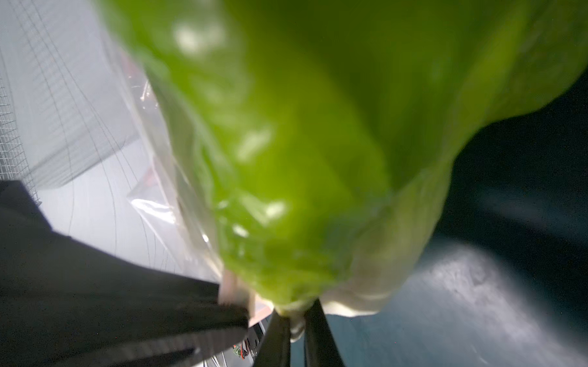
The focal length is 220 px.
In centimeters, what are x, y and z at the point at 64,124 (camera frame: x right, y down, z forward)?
(-48.5, -11.5, 45.7)

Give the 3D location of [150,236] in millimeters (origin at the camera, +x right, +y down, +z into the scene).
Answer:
(-407, 139, 618)

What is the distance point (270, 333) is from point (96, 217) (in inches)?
26.49

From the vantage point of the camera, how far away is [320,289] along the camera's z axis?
7.7cm

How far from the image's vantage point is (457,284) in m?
0.104

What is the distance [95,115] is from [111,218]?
237mm

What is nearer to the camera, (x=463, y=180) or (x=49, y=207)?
(x=463, y=180)

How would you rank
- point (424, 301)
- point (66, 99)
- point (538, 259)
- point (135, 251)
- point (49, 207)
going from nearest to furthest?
point (538, 259)
point (424, 301)
point (66, 99)
point (49, 207)
point (135, 251)

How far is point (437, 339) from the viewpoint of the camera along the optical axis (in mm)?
115

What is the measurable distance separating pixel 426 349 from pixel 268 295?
0.344ft

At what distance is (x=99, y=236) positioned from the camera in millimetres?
556

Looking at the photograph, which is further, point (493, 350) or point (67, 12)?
point (67, 12)

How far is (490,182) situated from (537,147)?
18 millimetres

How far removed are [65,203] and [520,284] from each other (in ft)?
2.434

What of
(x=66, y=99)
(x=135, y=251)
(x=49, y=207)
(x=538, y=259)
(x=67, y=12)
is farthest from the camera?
(x=135, y=251)

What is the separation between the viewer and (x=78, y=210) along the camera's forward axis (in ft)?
1.701

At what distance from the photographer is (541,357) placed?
0.083 metres

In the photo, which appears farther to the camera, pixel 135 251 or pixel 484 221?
pixel 135 251

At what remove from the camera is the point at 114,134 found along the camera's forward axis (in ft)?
1.649

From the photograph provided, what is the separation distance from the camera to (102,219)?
0.549 m

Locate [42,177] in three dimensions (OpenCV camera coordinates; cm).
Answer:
(-54.1, -1.2, 46.8)

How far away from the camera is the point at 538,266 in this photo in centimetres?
8.0
